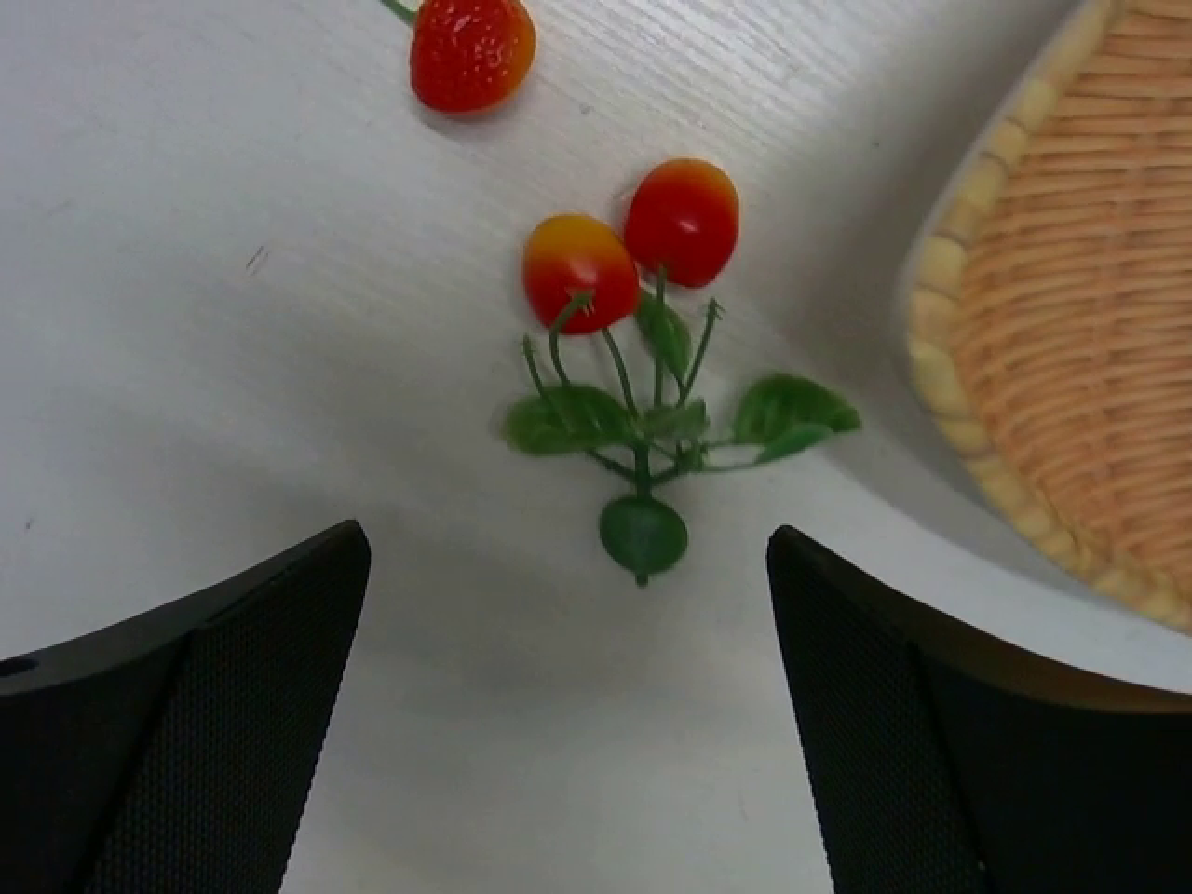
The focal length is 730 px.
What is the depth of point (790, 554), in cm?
13.2
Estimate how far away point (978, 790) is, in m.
0.067
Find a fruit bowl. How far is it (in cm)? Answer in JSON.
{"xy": [1049, 297], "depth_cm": 14.5}
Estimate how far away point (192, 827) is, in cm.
8.5
